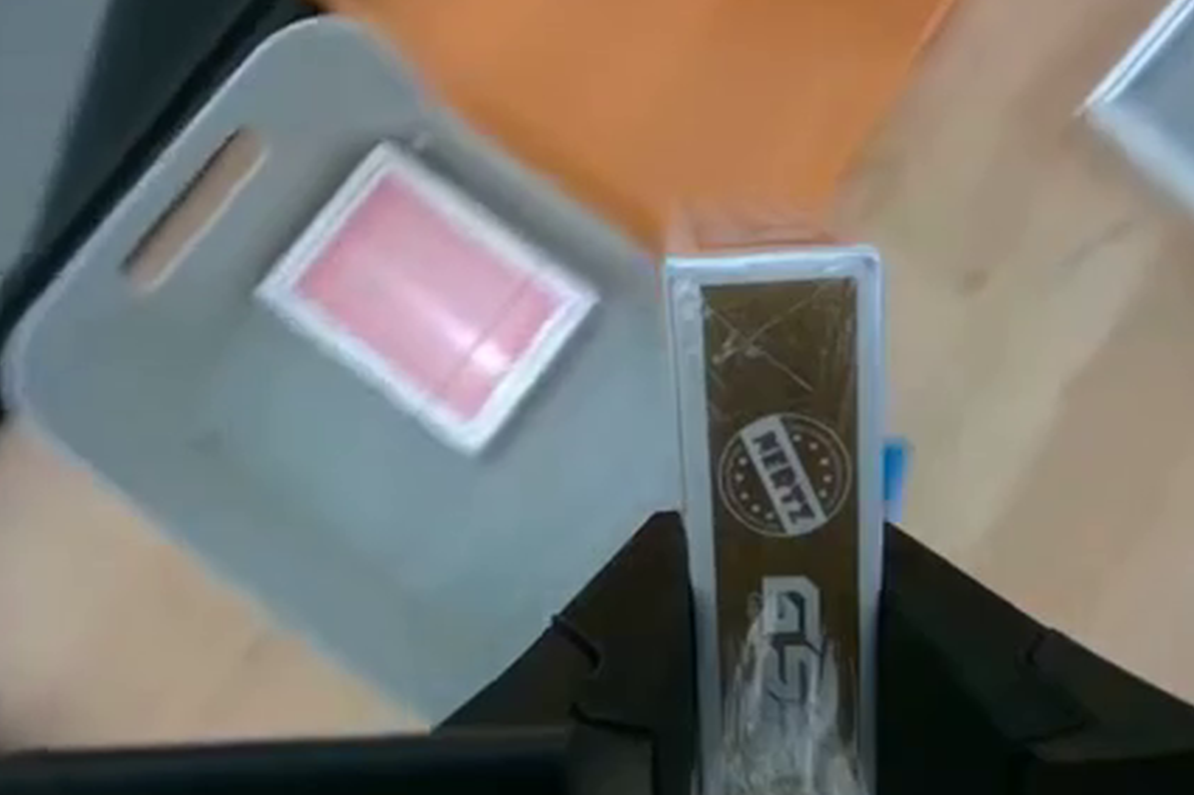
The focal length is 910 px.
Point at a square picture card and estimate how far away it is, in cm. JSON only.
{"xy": [779, 405], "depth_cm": 8.0}
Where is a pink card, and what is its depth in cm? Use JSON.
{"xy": [431, 293], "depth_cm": 29.3}
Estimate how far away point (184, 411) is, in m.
0.29
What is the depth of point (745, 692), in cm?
8.4
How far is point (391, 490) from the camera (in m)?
0.30
